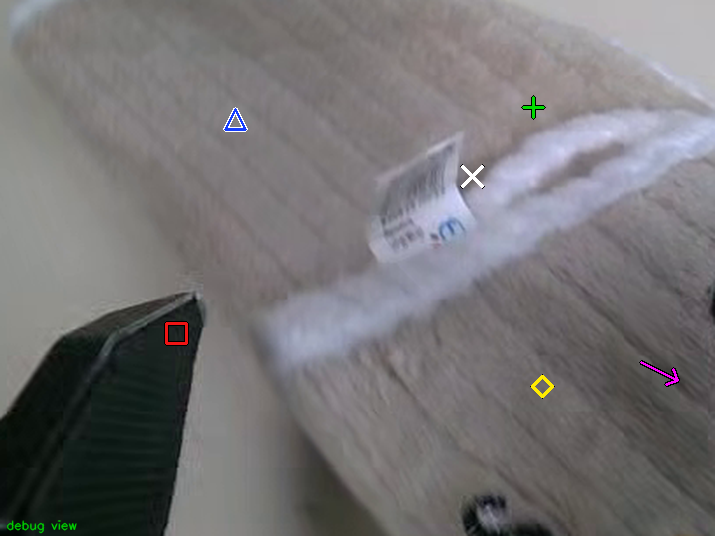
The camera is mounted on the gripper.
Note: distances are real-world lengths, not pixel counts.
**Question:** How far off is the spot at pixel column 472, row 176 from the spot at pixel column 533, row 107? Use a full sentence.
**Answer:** The vector from the spot at pixel column 533, row 107 to the spot at pixel column 472, row 176 has a length of 0.027 m.

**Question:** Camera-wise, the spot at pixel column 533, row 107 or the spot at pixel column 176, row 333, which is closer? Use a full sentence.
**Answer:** Looking at the spot at pixel column 533, row 107 and the spot at pixel column 176, row 333, the camera sits closer to the spot at pixel column 176, row 333.

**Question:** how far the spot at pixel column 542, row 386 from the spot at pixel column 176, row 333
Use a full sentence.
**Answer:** The 3D distance between the spot at pixel column 542, row 386 and the spot at pixel column 176, row 333 comes to 0.062 m.

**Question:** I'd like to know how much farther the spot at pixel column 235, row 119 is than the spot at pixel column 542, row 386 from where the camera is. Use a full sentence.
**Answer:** With the spot at pixel column 542, row 386 set to zero depth, the spot at pixel column 235, row 119 sits at 0.061 m.

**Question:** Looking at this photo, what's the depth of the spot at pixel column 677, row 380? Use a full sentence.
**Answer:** The image puts the spot at pixel column 677, row 380 at a depth of 0.112 m.

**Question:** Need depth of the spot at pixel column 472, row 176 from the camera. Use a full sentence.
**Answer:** The spot at pixel column 472, row 176 appears at a camera distance of 0.148 m.

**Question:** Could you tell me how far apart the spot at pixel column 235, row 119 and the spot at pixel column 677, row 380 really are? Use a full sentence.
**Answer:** The actual distance between the spot at pixel column 235, row 119 and the spot at pixel column 677, row 380 is close to 0.120 m.

